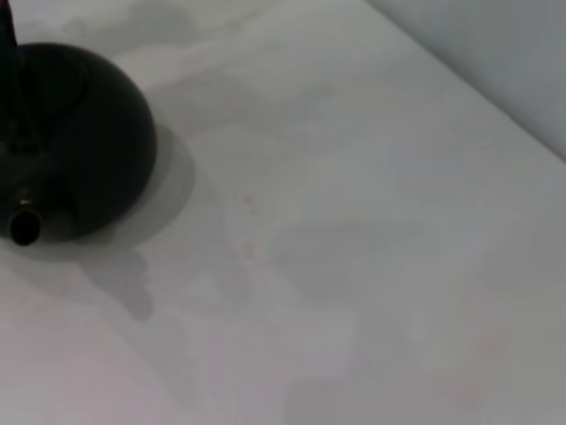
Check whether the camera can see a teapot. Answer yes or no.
Yes.
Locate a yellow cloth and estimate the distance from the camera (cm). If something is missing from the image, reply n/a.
n/a
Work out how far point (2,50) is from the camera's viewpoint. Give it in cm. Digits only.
25.4
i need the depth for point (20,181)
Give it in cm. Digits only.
26.9
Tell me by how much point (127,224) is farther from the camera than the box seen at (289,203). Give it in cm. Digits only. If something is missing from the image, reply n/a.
n/a
